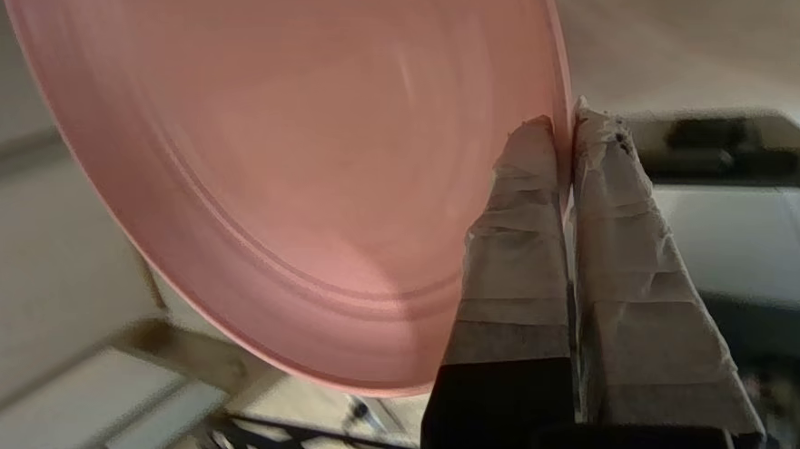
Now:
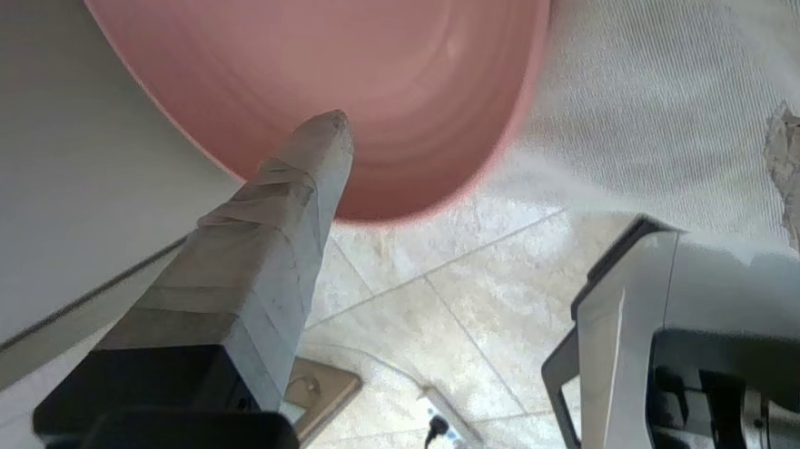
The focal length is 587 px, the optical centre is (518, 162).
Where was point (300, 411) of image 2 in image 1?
[224, 393]
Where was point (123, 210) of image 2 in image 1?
[19, 88]
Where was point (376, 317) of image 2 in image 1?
hidden
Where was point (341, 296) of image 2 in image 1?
hidden
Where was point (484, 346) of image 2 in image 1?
hidden
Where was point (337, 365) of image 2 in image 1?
hidden
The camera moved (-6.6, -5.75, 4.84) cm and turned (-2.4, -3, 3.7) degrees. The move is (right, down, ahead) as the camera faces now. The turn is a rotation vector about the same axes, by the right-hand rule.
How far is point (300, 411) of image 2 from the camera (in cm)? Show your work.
Same point in image 1: (224, 393)
Lens distortion: small
With the camera's turn undone = (224, 393) rotated by (2.4, 3, -3.7) degrees = (280, 377)
Disparity in y = 377 − 411 = -34 px
Pixels from centre = 377 − 162 = 215 px
Depth = (focal length × move down − pixels from centre × move ahead) / disparity = (587 × (-5.75) − 215 × 4.84) / (-34) = (-3375.25 − 1040.6) / (-34) = -4415.85 / (-34) = 129.9 cm
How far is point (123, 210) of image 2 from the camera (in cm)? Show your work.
Same point in image 1: (19, 88)
Lens distortion: small
With the camera's turn undone = (19, 88) rotated by (2.4, 3, -3.7) degrees = (63, 97)
Disparity in y = 97 − 210 = -113 px
Pixels from centre = 97 − 162 = -65 px
Depth = (focal length × move down − pixels from centre × move ahead) / disparity = (587 × (-5.75) − (-65) × 4.84) / (-113) = (-3375.25 − (-314.6)) / (-113) = -3060.65 / (-113) = 27.1 cm
